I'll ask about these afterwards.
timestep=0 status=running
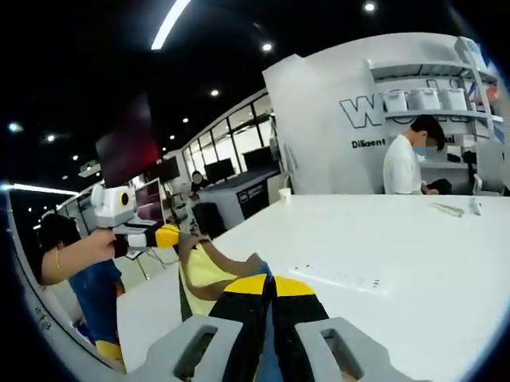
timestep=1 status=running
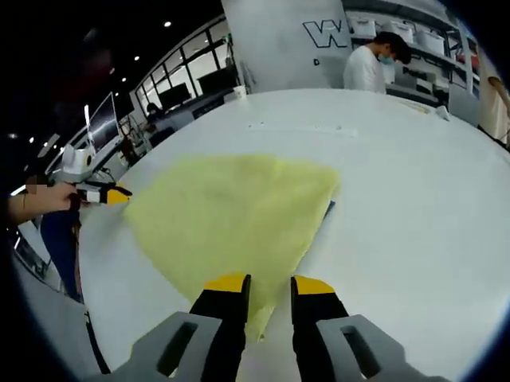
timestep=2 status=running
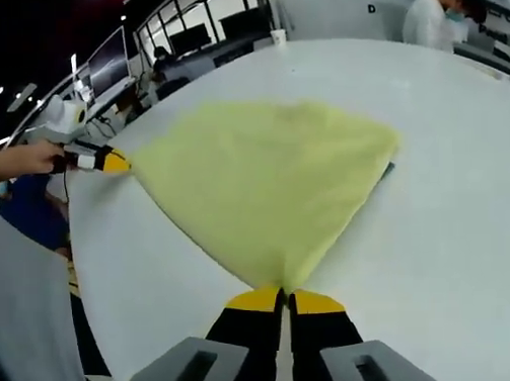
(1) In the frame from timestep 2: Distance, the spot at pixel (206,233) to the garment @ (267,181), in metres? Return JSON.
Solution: {"result_m": 0.074}
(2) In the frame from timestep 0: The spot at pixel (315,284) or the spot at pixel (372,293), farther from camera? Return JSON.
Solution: {"result": "spot at pixel (315,284)"}
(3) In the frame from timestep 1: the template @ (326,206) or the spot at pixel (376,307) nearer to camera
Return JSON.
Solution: {"result": "spot at pixel (376,307)"}
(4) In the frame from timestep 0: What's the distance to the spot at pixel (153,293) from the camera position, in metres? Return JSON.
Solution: {"result_m": 0.438}
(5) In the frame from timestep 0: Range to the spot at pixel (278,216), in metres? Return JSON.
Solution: {"result_m": 0.896}
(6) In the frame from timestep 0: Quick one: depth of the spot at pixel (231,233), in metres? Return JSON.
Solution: {"result_m": 0.828}
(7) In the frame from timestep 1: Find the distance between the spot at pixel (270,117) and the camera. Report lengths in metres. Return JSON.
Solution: {"result_m": 0.467}
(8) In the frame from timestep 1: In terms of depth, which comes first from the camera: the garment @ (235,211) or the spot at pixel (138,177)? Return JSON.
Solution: {"result": "garment @ (235,211)"}
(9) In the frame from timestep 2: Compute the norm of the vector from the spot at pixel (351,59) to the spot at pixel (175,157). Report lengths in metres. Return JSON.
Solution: {"result_m": 0.532}
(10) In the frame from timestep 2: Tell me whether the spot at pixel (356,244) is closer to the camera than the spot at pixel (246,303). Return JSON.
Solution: {"result": false}
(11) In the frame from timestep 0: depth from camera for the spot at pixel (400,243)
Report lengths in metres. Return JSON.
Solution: {"result_m": 0.384}
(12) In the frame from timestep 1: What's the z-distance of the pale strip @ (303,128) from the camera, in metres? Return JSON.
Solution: {"result_m": 0.358}
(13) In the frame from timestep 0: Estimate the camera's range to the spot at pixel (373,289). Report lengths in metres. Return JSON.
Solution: {"result_m": 0.288}
